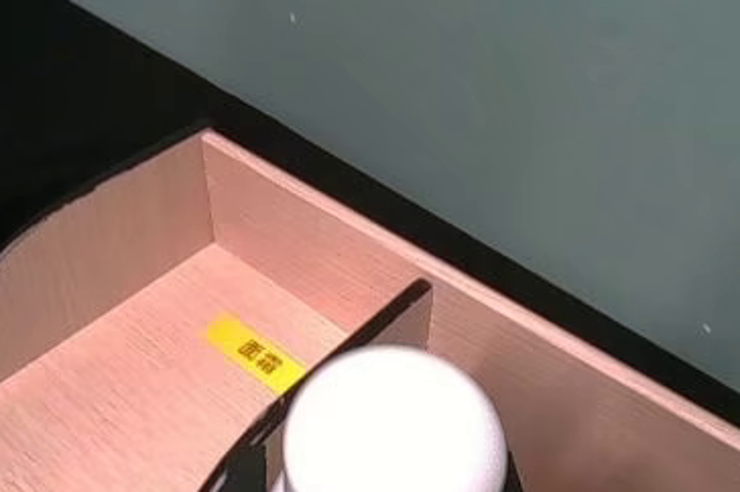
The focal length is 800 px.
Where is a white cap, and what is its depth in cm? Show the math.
Position in the image: (393, 438)
Edge pixels: (285, 471), (505, 471)
Size in the image = 505 − 285 = 220 px
Physical size ≈ 3.3 cm
Depth = focal length × physical size / size in the image = 800 × 3.3 / 220 = 12.0 cm
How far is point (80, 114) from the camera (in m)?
0.558
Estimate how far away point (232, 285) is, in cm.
31.3
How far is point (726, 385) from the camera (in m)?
0.393
